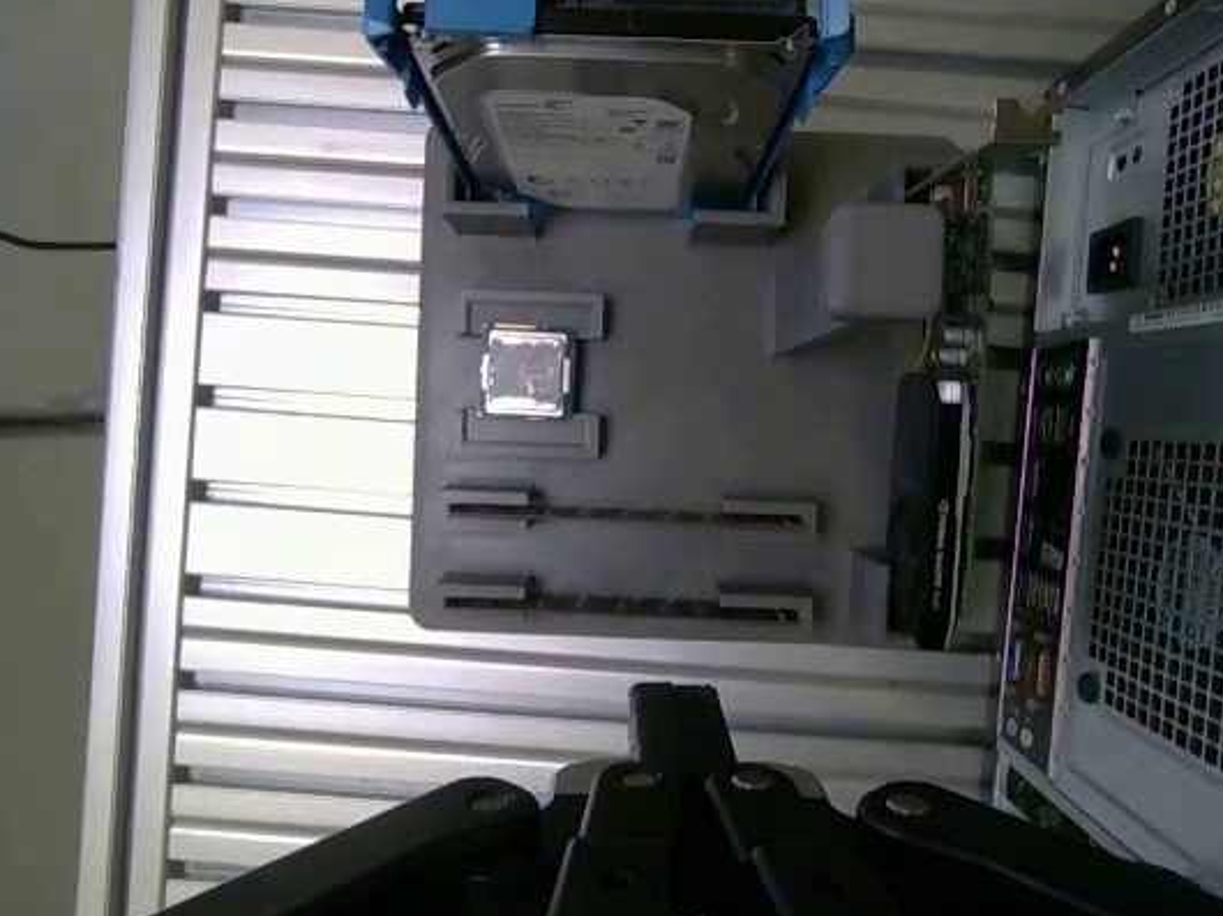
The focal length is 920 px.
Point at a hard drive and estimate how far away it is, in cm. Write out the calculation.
Location: (587, 88)
Opposite edges: (395, 73), (811, 102)
Apparent size = sqrt((811 - 395)**2 + (102 - 73)**2) = 417 px
Actual size ~ 11.2 cm
Distance = focal length * actual size / apparent size = 920 * 11.2 / 417 = 24.7 cm
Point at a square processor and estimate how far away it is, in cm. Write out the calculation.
Location: (524, 358)
Opposite edges: (481, 371), (571, 371)
Apparent size = 571 - 481 = 90 px
Actual size ~ 3.5 cm
Distance = focal length * actual size / apparent size = 920 * 3.5 / 90 = 35.8 cm
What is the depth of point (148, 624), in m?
0.377
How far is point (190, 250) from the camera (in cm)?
37.5
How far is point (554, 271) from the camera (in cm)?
36.6
